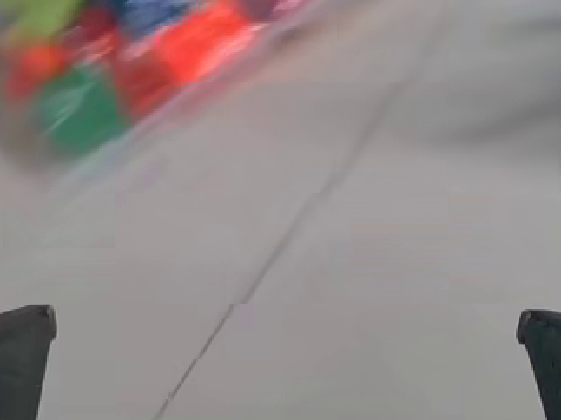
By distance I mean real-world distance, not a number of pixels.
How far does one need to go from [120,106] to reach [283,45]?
0.357 ft

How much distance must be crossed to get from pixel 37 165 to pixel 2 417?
303 mm

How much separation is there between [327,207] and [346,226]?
0.61 inches

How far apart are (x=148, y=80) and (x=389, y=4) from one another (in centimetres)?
15.8

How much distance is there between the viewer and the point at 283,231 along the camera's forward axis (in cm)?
27.6

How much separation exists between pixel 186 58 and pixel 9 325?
0.31 meters

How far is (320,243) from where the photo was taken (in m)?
0.27

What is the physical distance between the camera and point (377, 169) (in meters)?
0.30

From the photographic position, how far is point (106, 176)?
337mm

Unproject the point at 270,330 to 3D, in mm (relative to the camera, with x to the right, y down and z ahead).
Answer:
(-4, 41, 233)

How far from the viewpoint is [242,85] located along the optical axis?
0.38m

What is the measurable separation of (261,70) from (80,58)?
0.10m

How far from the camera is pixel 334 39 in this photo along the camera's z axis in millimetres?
405

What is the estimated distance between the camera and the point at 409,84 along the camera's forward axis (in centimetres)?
34.9

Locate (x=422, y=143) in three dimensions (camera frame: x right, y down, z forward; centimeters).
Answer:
(6.1, -2.8, 30.5)

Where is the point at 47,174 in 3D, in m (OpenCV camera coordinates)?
(-0.121, -0.019, 0.351)

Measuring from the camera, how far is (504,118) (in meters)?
0.31

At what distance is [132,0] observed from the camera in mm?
376
